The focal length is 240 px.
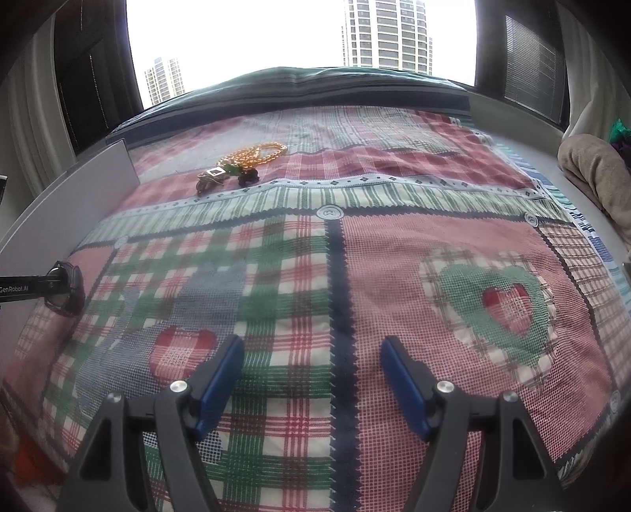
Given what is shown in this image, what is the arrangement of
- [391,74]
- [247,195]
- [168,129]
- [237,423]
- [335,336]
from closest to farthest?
[237,423] < [335,336] < [247,195] < [391,74] < [168,129]

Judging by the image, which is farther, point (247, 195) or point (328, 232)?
point (247, 195)

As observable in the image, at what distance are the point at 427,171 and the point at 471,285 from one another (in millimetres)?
185

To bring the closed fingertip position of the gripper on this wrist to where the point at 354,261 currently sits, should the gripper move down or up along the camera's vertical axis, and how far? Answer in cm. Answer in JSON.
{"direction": "up", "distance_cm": 4.4}

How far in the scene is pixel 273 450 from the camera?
9.1cm

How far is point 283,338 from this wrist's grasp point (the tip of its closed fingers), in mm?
17

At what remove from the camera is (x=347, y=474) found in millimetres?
80

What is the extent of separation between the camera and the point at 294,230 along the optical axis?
0.623 feet

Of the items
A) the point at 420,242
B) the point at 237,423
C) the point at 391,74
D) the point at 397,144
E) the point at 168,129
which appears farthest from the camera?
the point at 168,129

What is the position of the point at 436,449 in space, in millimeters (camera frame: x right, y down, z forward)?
(33, 47, 44)

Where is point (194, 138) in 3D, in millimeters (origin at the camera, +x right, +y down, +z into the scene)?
(-299, -344, 500)

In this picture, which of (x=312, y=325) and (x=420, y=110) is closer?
(x=312, y=325)

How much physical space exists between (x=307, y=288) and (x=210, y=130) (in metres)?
0.582

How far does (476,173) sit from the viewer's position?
0.874 feet

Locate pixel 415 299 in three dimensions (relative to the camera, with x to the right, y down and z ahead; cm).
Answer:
(6.5, 1.7, 14.1)

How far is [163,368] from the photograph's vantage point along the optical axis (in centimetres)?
11.8

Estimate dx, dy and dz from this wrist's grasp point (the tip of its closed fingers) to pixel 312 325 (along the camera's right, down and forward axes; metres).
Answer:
(0.000, -0.006, 0.006)

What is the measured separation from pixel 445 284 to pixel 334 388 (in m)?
0.098

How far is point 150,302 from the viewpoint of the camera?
157 mm

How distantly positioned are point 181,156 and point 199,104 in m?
0.263

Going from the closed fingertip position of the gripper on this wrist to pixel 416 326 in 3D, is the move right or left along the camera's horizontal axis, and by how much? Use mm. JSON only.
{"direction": "right", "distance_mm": 60}

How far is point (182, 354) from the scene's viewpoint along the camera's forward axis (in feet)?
0.413

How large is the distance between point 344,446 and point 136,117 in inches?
38.34

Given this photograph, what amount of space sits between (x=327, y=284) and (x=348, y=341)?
4.1 cm

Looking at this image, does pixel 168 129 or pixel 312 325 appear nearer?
pixel 312 325

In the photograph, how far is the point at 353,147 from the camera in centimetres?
31.1

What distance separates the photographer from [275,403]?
4.24 inches
